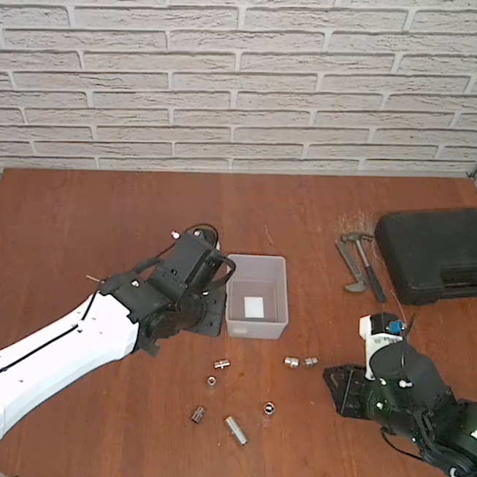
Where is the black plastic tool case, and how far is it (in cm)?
(433, 256), 101.5 cm
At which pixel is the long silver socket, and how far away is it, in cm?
(232, 425), 86.0 cm
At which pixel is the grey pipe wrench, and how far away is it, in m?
(346, 246), 1.100 m
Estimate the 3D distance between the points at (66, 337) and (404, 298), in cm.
70.5
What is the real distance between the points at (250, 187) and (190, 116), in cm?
21.5
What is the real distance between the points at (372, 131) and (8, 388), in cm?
97.6
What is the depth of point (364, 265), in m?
1.066
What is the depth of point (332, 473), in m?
0.825
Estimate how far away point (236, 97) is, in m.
1.118
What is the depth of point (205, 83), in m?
1.086
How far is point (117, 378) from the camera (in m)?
0.921
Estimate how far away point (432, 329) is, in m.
0.982
